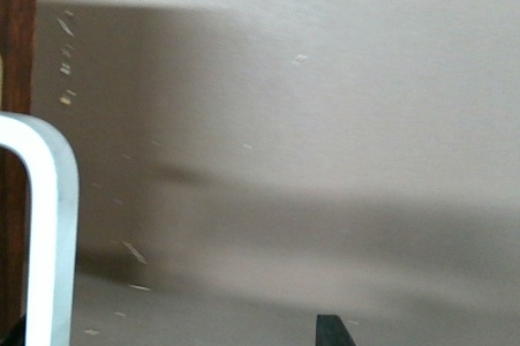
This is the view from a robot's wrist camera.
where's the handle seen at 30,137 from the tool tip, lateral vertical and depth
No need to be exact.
4 centimeters to the left / 7 centimeters up / 4 centimeters back
